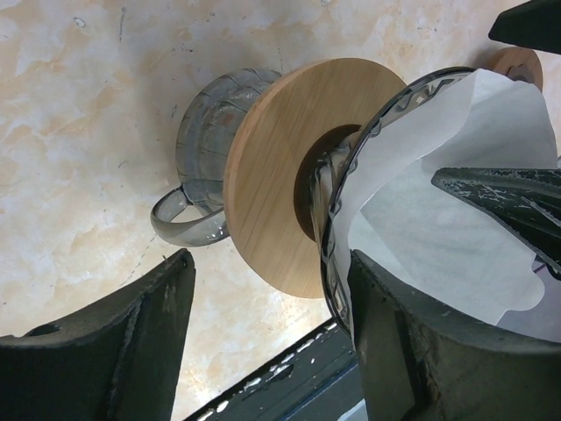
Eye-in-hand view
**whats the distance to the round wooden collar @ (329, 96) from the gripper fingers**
About 7.7 cm straight-line.

